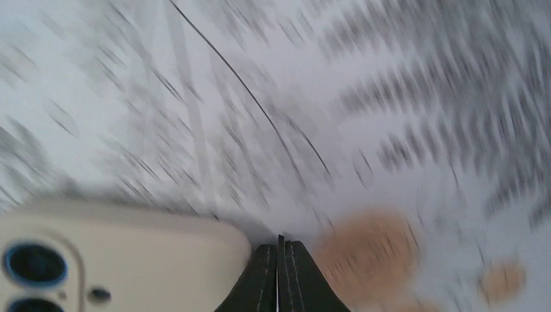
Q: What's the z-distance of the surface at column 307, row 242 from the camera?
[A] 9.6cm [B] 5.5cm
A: [A] 9.6cm
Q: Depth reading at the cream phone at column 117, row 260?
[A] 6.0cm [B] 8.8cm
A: [B] 8.8cm
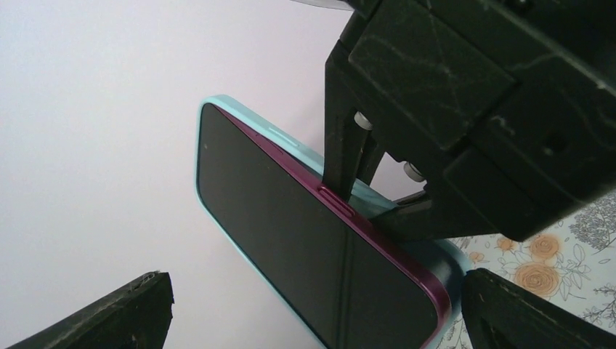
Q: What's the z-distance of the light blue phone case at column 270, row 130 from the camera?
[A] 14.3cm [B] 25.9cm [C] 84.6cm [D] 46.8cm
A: [A] 14.3cm
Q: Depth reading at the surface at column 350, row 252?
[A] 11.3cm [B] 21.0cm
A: [A] 11.3cm
